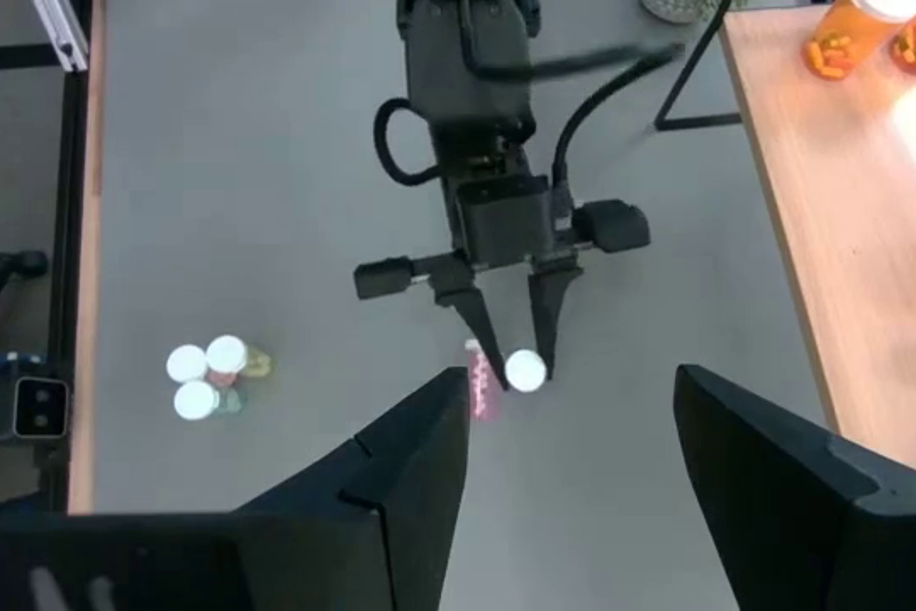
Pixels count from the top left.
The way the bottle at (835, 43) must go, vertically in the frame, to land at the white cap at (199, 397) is down.
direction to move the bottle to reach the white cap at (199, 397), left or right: left
